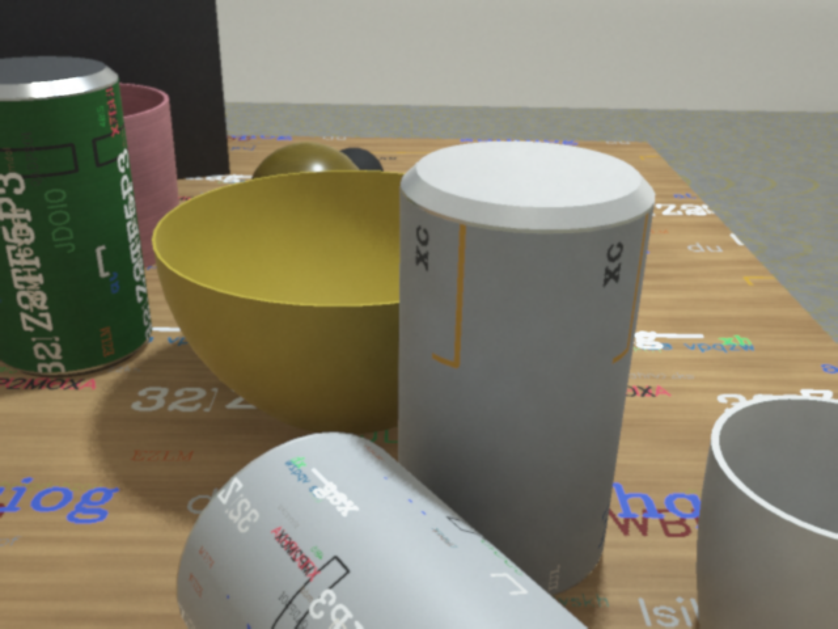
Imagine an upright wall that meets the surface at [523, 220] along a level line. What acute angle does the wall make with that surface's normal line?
45°

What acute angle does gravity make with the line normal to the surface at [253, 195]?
87°

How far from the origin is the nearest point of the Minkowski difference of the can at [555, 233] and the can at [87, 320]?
15.3 cm

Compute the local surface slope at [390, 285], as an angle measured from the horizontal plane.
55°

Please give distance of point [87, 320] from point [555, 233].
22.8 cm

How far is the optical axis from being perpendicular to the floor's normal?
26°

